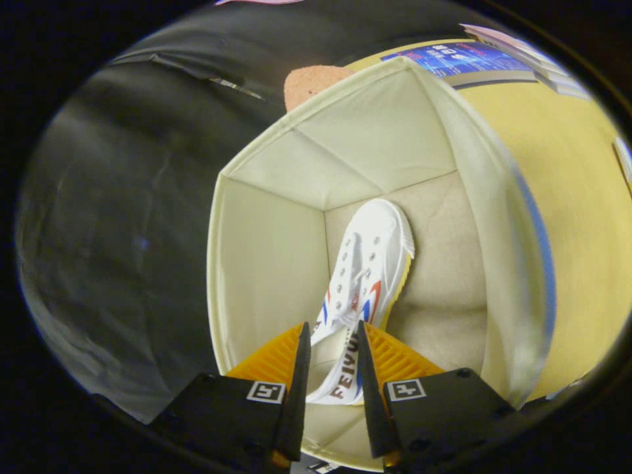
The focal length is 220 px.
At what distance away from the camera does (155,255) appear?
1.081 feet

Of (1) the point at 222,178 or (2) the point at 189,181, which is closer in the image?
(1) the point at 222,178

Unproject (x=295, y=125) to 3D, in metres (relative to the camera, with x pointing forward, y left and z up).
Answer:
(0.129, 0.016, 0.087)

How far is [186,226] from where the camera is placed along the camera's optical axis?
0.38 meters

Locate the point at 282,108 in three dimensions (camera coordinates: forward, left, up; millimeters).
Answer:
(597, 124, 491)

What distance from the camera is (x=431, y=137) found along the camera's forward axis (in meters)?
0.14

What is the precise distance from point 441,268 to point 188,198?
1.518 ft

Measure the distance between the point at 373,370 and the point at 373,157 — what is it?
0.586 feet

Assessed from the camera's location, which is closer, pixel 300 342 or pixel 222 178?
pixel 300 342

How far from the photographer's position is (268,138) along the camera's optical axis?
0.465ft

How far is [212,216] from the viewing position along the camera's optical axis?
0.17 m

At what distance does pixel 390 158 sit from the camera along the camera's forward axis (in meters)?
0.17

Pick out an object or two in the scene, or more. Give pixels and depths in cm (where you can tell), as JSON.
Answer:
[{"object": "blue printed sheet", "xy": [460, 58]}, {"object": "yellow desk", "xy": [575, 198]}, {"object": "open cream fabric storage box", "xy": [264, 263], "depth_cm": 20.1}]

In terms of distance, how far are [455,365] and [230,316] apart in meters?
0.24

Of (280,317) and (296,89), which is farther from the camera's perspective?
(296,89)

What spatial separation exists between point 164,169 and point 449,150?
19.31 inches

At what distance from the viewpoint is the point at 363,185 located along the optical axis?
226 millimetres

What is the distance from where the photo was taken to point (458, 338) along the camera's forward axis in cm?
16.6
